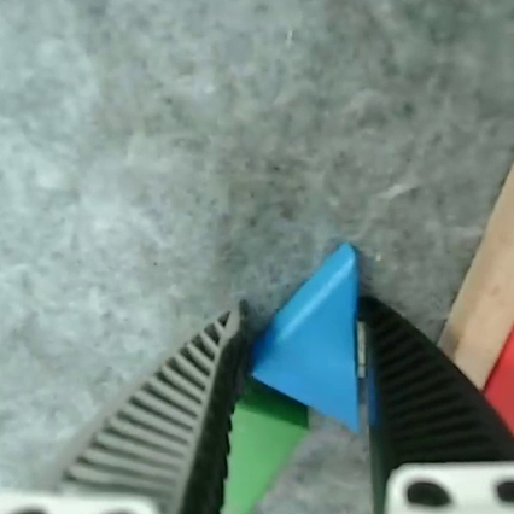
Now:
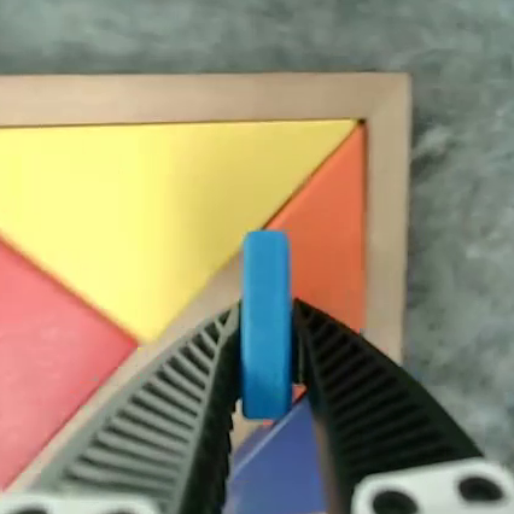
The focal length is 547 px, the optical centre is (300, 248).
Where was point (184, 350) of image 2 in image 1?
on the gripper
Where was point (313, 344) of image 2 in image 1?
on the gripper
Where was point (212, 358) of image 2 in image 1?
on the gripper
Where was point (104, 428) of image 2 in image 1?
on the gripper
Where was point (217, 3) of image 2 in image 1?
out of view
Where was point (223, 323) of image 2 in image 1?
on the gripper
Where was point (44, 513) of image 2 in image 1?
on the gripper
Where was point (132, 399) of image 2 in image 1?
on the gripper
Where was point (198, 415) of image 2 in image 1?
on the gripper
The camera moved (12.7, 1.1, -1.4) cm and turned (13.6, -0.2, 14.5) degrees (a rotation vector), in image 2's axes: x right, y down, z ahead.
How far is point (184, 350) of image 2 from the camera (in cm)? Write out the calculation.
In image 1: it moves with the camera, so can't triangulate
Depth by eye ≈ 9.8 cm
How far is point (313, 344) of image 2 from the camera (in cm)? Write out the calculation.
In image 1: it moves with the camera, so can't triangulate
Depth by eye ≈ 9.8 cm
